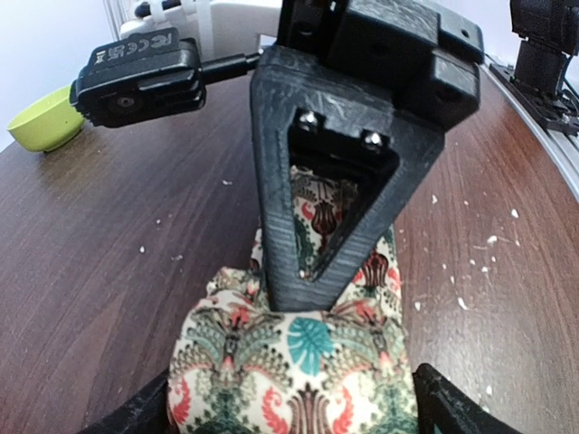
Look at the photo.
Operator: Compute the depth of the spot at (462, 35) in camera coordinates.
A: 0.04 metres B: 0.07 metres
Robot: B
Operator: Compute the depth of the spot at (185, 168) in camera coordinates.
A: 0.44 metres B: 0.20 metres
Robot: B
Operator: Compute the depth of the spot at (555, 235) in camera coordinates.
A: 0.04 metres B: 0.14 metres C: 0.08 metres D: 0.02 metres
Robot: B
Operator: Compute the depth of the spot at (516, 72) in camera coordinates.
A: 0.59 metres B: 0.28 metres C: 0.13 metres
Robot: B
Operator: Compute the depth of the spot at (372, 267) in camera coordinates.
A: 0.11 metres B: 0.23 metres C: 0.16 metres
Robot: A
Operator: Compute the depth of the spot at (280, 169) in camera coordinates.
A: 0.14 metres B: 0.09 metres
Robot: B
